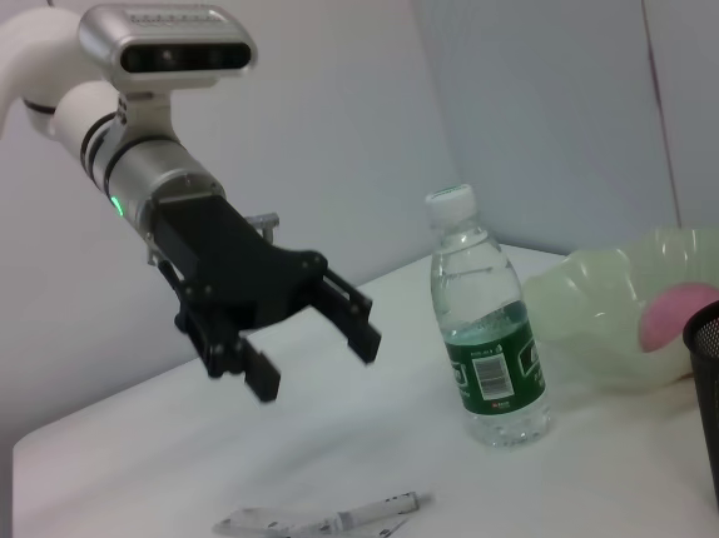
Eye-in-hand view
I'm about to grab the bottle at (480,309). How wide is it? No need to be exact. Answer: Around 6 centimeters, I'd say.
